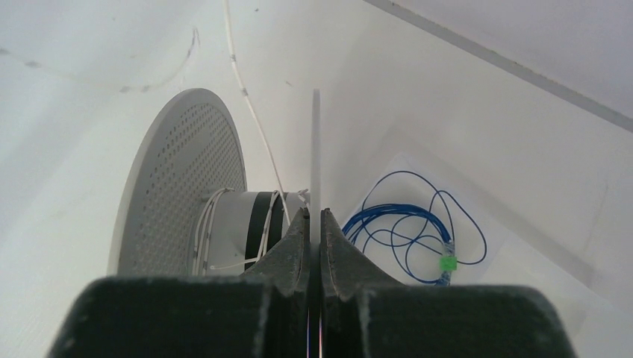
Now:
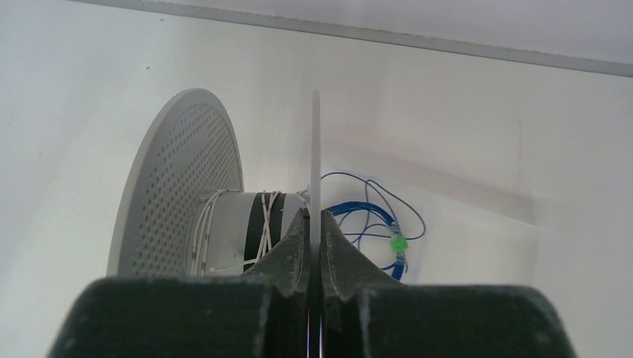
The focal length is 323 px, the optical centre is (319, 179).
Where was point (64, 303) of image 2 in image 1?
[112, 203]
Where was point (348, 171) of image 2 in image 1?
[423, 174]
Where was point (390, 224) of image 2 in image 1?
[446, 240]
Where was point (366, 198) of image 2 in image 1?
[429, 207]
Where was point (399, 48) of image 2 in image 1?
[507, 73]
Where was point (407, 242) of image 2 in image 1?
[457, 265]
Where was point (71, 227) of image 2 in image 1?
[139, 135]
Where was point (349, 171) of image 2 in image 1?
[423, 175]
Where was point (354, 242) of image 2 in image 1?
[402, 247]
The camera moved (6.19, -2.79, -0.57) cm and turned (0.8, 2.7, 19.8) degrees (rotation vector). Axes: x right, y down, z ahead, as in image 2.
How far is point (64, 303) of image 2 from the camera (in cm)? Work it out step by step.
Match in image 1: (112, 203)
Lens distortion: small
Corrected for the turn = (112, 203) rotated by (-0.8, -2.7, -19.8) degrees = (112, 282)
Shift in x = 112 - 64 = 48 px
Pixels from centre = 112 - 319 = -207 px
Depth = (focal length * move right - pixels from centre * move ahead) / shift = (323 * 6.19 - (-207) * (-0.57)) / 48 = (1999.37 - 117.99) / 48 = 1881.38 / 48 = 39.2 cm
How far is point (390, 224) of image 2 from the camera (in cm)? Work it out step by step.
Match in image 1: (446, 240)
Lens distortion: small
Corrected for the turn = (446, 240) rotated by (-0.8, -2.7, -19.8) degrees = (443, 200)
Shift in x = 443 - 390 = 53 px
Pixels from centre = 443 - 319 = 124 px
Depth = (focal length * move right - pixels from centre * move ahead) / shift = (323 * 6.19 - 124 * (-0.57)) / 53 = (1999.37 - (-70.68)) / 53 = 2070.05 / 53 = 39.1 cm
